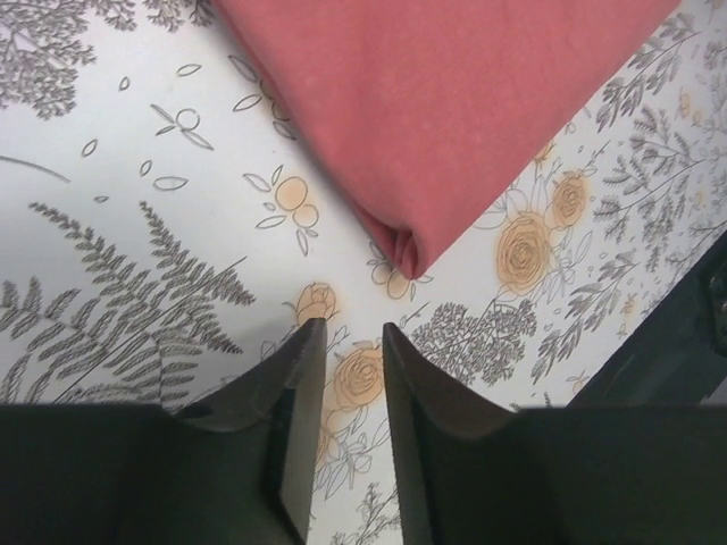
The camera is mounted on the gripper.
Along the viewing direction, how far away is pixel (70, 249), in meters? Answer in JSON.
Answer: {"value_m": 0.13}
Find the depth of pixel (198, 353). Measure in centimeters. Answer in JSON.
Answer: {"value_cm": 15}
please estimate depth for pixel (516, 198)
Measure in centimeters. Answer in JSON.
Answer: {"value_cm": 22}
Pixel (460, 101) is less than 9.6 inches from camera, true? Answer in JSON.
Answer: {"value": true}
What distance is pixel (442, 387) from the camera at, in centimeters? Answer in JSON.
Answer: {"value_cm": 9}
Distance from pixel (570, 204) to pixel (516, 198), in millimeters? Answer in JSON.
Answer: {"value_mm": 43}
